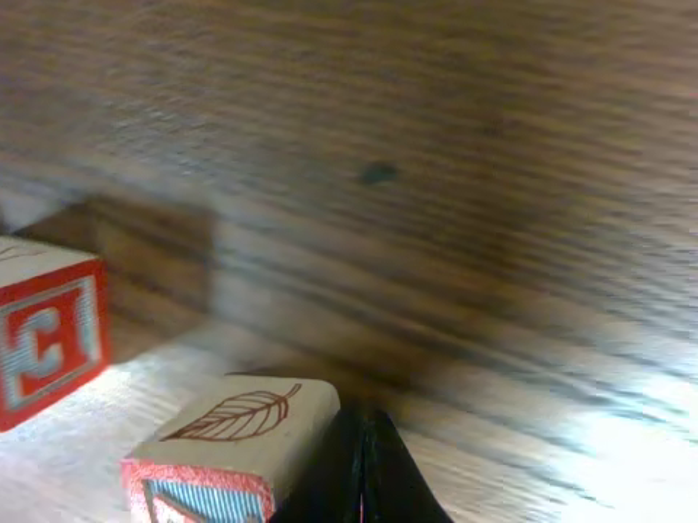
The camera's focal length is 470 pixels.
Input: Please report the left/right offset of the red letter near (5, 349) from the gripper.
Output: From here, 0.068 m left.
